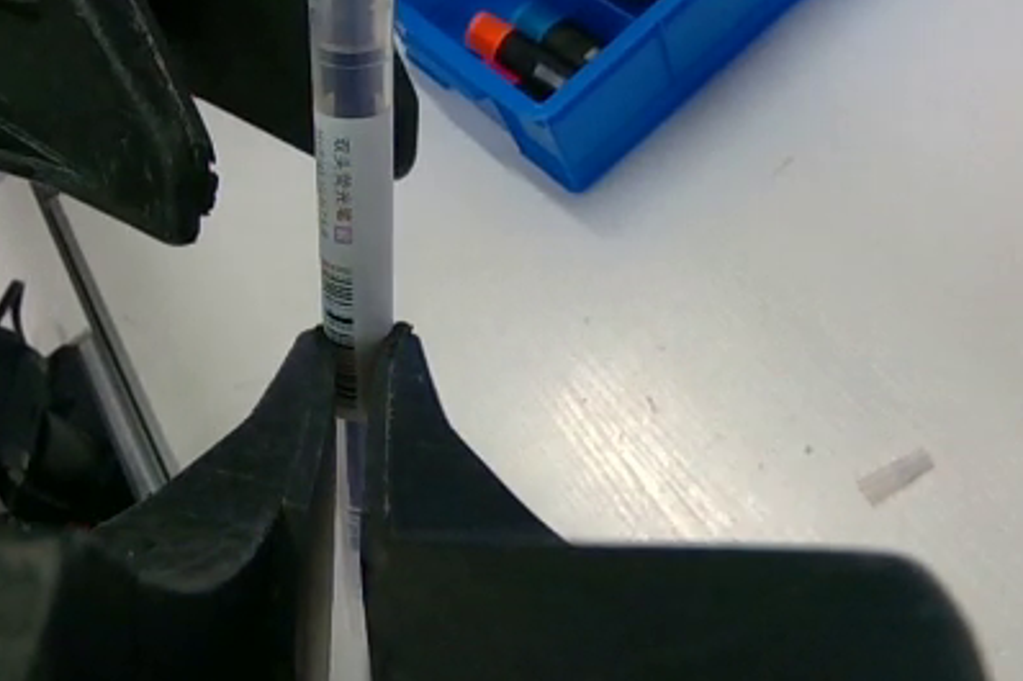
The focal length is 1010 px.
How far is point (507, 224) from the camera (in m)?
0.602
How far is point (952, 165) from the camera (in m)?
0.513
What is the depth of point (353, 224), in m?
0.127
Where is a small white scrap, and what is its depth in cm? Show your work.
Pixel: (906, 471)
Opposite edges: (864, 493), (931, 460)
Size in the image = √((931 - 864)² + (493 - 460)²) = 75 px
True size ≈ 3.3 cm
Distance from the camera = focal length · true size / size in the image = 1010 · 3.3 / 75 = 44.4 cm
